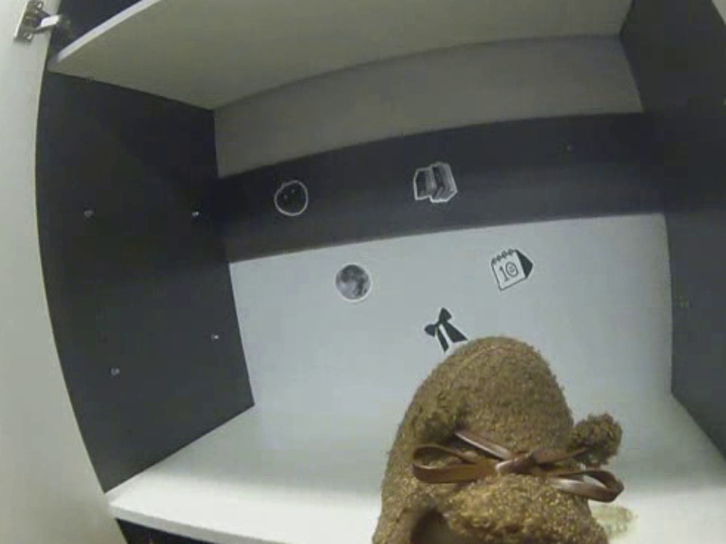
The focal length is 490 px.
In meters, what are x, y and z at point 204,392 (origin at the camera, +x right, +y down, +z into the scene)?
(-0.174, 0.143, 0.479)

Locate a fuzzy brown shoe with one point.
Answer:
[501,447]

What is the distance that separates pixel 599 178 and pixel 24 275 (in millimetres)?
514

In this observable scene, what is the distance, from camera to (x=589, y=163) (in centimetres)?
42.6

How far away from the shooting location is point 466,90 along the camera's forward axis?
46.1 cm

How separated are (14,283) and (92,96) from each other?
0.732ft

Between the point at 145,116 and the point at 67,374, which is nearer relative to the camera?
the point at 67,374

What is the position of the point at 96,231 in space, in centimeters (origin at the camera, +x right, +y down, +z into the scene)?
(-23.7, -5.1, 37.9)

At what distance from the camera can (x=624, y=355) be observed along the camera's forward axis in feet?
1.389

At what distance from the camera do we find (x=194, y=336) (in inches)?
19.13

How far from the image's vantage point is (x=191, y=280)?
498 millimetres

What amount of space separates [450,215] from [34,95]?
1.383ft

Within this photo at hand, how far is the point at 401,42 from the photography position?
441 millimetres

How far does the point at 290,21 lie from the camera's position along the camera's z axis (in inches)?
14.73

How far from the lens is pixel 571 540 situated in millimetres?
105

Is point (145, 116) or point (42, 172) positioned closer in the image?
point (42, 172)

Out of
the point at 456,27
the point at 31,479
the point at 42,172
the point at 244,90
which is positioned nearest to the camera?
the point at 31,479

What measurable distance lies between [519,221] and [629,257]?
0.388 ft
